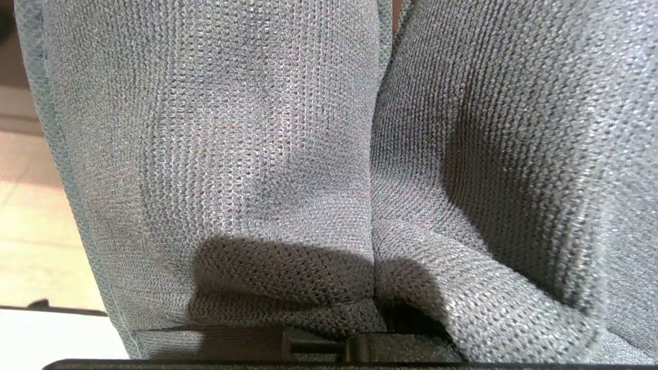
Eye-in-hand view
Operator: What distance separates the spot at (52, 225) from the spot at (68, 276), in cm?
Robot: 12.4 cm.
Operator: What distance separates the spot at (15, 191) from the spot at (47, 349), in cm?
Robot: 52.0 cm.
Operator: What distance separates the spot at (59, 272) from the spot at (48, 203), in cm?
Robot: 16.3 cm.
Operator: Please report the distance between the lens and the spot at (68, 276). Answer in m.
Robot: 0.641 m.
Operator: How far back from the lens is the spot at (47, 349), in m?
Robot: 0.376 m.
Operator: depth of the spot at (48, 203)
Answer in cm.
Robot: 70.5 cm.
